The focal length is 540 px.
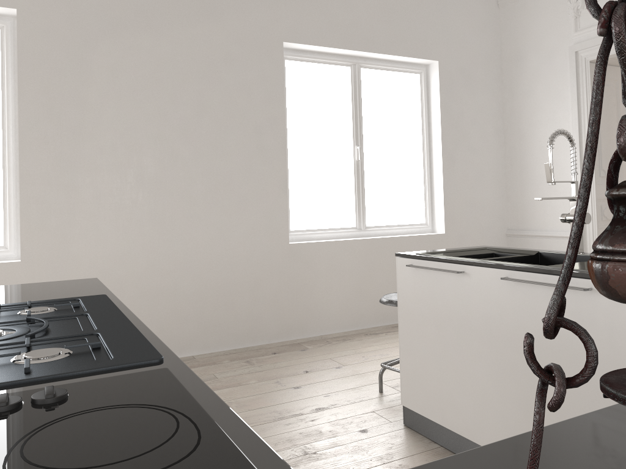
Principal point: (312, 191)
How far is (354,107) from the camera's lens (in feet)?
17.2

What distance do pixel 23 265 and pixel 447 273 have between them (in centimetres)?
292

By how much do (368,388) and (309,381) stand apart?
0.40 m

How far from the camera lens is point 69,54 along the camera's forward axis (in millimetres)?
3938

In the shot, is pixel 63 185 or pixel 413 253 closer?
pixel 413 253

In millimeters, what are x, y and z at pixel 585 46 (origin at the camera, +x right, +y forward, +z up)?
(2525, 4999, 1339)

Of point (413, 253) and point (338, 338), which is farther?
point (338, 338)

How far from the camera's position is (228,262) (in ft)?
14.5

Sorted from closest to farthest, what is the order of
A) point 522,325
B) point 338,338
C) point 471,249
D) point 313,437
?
1. point 522,325
2. point 313,437
3. point 471,249
4. point 338,338

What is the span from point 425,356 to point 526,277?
2.53 feet

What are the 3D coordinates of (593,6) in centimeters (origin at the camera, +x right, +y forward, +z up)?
(13, 24, 8)

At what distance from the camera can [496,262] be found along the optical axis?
2.26 metres

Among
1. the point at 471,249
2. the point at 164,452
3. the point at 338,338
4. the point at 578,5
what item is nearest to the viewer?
the point at 164,452

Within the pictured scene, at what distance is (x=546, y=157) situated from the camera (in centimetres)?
545

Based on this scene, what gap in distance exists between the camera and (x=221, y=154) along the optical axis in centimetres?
444

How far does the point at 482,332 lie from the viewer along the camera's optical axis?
229cm

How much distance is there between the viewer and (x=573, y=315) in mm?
1897

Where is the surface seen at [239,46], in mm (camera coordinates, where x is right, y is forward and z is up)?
(-615, 4548, 1223)

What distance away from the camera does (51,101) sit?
12.7 ft

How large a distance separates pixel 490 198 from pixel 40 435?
564 cm

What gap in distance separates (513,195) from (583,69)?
57.5 inches

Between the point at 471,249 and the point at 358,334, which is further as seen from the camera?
the point at 358,334

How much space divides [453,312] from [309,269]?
243cm
